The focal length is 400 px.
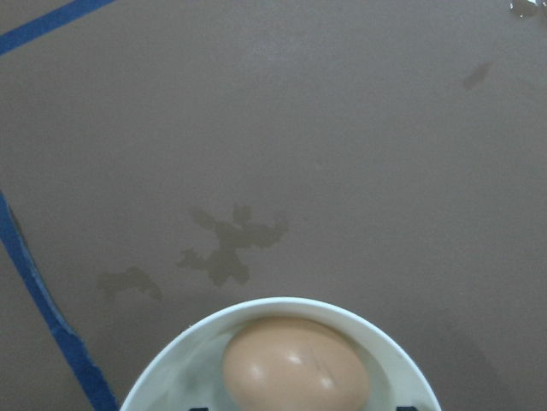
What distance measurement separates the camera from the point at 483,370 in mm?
195

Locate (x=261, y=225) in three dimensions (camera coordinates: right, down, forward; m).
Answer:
(-0.006, 0.009, 0.198)

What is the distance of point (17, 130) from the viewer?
19.4 centimetres

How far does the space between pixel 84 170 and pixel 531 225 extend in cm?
23.2

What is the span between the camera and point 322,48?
0.219m

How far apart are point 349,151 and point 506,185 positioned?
3.47 inches

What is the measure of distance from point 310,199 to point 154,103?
0.309 feet

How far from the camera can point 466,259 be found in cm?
20.5

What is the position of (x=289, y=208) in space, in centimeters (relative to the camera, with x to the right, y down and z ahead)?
(0.8, 0.0, 20.1)

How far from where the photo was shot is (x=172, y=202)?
7.69 inches

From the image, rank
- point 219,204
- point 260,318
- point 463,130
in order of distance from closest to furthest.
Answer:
point 260,318 → point 219,204 → point 463,130

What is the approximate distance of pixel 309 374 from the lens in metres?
0.150

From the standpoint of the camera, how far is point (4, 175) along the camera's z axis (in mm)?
190

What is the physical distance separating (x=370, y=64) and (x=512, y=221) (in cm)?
11.4

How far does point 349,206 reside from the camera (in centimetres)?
20.4

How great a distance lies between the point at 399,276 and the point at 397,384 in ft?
0.171

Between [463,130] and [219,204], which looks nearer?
[219,204]

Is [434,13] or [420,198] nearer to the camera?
[420,198]

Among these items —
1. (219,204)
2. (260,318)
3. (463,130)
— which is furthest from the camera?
(463,130)

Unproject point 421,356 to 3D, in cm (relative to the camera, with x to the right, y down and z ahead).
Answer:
(7.2, 7.2, 19.4)

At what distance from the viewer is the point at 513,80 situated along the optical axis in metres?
0.227

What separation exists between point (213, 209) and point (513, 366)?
0.169 meters

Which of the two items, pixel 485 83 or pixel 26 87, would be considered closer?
pixel 26 87
